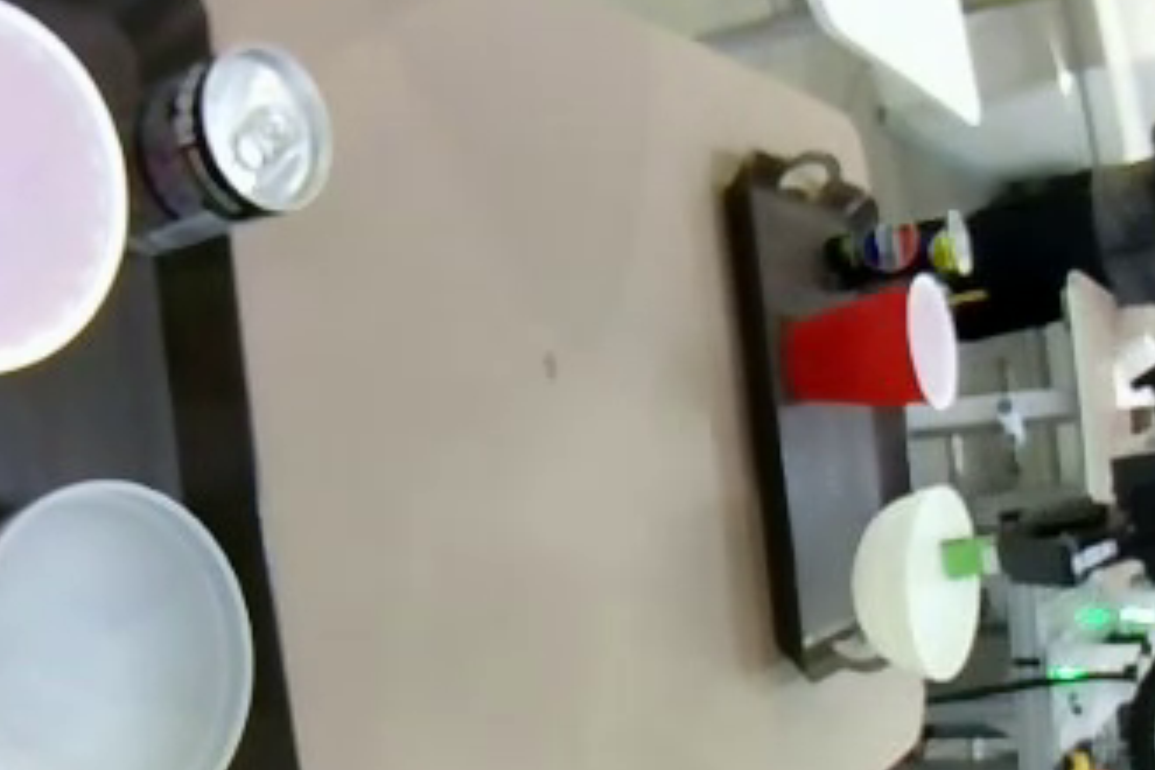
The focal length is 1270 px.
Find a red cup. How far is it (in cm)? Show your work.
Position in the image: (880, 351)
Opposite edges: (867, 295), (873, 403)
Span in pixels = √((873 - 867)² + (403 - 295)²) = 108 px
True span ≈ 8.1 cm
Distance from the camera = focal length × true span / span in pixels = 1270 × 8.1 / 108 = 95.2 cm
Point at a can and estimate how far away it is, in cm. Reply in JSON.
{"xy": [236, 134], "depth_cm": 43.1}
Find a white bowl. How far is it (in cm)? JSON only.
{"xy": [96, 649], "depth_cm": 42.1}
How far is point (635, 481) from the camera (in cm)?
75.4
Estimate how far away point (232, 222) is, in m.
0.441
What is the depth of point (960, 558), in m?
0.785
